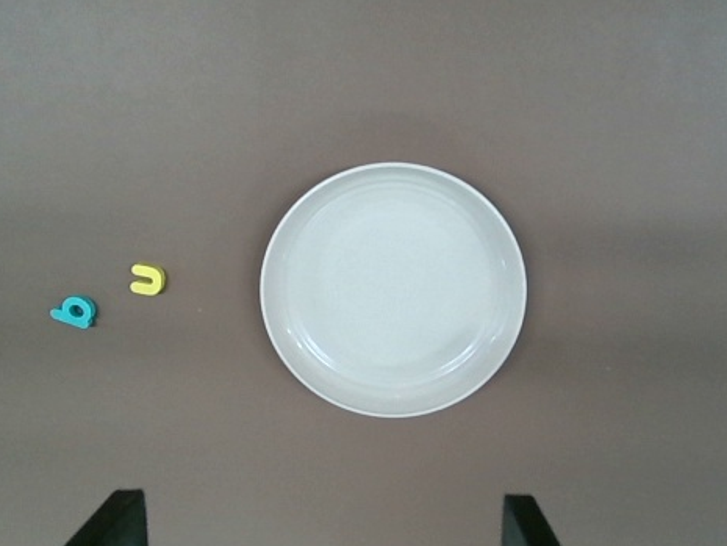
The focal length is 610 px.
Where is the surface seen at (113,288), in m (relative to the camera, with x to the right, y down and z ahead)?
(-0.201, 0.013, 0.486)

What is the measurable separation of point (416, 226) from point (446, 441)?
187mm

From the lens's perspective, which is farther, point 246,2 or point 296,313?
point 296,313

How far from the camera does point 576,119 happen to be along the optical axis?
1.429 feet

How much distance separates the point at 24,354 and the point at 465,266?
1.220 feet

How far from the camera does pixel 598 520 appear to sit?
518 mm

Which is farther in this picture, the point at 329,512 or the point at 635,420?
the point at 329,512

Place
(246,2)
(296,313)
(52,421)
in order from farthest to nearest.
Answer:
(52,421)
(296,313)
(246,2)

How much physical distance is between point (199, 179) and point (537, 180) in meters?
0.25

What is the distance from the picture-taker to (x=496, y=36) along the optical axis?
425 millimetres

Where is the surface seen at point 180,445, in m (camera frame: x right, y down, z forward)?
(-0.158, 0.149, 0.520)

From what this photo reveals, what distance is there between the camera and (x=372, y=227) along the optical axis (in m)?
0.46

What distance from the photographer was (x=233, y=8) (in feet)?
1.41

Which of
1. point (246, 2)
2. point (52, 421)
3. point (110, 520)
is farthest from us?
point (52, 421)

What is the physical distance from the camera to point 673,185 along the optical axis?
17.47 inches

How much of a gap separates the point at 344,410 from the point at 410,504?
10.6 cm

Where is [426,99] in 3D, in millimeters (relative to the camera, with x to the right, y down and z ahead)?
(45, -125, 438)

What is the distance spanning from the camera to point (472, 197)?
1.423ft

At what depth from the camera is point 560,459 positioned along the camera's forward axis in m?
0.50

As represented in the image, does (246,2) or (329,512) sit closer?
(246,2)

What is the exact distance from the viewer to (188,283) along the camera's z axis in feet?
1.58

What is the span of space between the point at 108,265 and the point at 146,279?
1.24 inches

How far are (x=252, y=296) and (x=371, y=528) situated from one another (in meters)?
0.23
